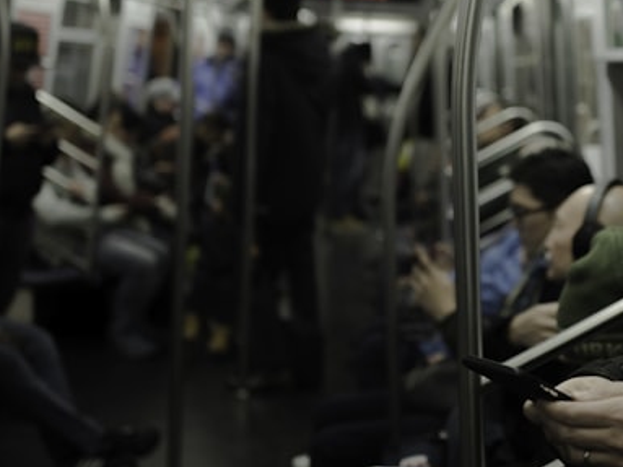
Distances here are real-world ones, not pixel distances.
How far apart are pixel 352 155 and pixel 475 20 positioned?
29.0ft

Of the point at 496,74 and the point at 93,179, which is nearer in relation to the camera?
the point at 93,179

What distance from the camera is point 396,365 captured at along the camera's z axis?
3.43 m

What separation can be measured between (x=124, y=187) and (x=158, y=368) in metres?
1.89

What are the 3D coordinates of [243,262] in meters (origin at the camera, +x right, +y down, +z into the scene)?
(-0.34, 0.14, 5.54)

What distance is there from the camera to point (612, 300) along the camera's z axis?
2.16m

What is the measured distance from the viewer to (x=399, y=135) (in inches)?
140

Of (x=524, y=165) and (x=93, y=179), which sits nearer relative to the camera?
(x=524, y=165)

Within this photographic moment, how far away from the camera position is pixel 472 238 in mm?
1685

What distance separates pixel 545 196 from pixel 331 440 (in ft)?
3.37

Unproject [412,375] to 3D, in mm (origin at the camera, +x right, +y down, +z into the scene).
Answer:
(357, 492, 3684)

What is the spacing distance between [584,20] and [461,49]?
2949 mm

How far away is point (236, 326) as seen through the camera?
6.43 meters

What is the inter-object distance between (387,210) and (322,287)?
197 inches

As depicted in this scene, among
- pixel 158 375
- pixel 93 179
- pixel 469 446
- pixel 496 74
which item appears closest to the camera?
pixel 469 446

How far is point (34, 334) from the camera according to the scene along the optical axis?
454 centimetres

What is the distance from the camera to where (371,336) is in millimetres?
4353

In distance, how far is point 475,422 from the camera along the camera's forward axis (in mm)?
1662

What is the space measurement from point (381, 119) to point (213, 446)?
33.3 ft

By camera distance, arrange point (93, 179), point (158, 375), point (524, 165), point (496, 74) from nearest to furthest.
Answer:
1. point (524, 165)
2. point (158, 375)
3. point (93, 179)
4. point (496, 74)

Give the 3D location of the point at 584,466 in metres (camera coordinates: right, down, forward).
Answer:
(0.35, 0.30, 1.32)

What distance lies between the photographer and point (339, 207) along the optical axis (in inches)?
415
